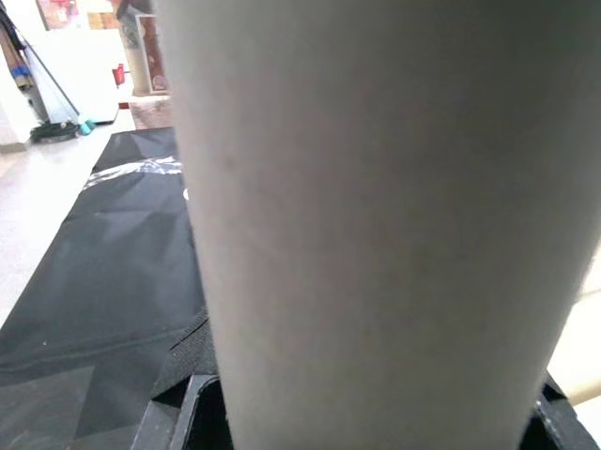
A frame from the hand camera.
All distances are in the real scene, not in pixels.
The segment joining the point at (60, 320) and the point at (185, 389) has a length of 28cm.
Comparing the point at (185, 389) with the point at (427, 125), the object at greater depth is the point at (185, 389).
The Euclidean distance from the point at (427, 125) to the point at (323, 349) measures 3cm.
